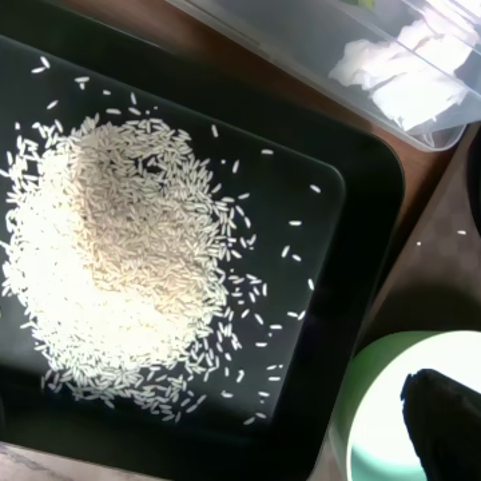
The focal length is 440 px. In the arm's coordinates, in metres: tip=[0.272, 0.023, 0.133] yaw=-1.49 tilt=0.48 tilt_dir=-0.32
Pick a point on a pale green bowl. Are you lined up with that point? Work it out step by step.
Pale green bowl: at (468, 354)
Where the gripper would land: (145, 299)
Gap right in the picture ≈ 0.175 m
Gap up in the picture ≈ -0.029 m
Picture right, in the arm's axes = (cos(yaw), sin(yaw)) = (cos(-1.49), sin(-1.49)) = (0.081, -0.997)
Picture up, in the arm's axes = (-sin(yaw), cos(yaw)) = (0.997, 0.081)
Move = gap right * picture right + gap up * picture up = 0.175 * (0.081, -0.997) + (-0.029) * (0.997, 0.081) = (-0.015, -0.177) m
New position = tip + move = (0.272, 0.023) + (-0.015, -0.177) = (0.257, -0.154) m
Length of the move = sqrt((-0.015)^2 + (-0.177)^2) = 0.178 m
Lined up (within 0.02 m)? 0.178 >= 0.02, so no
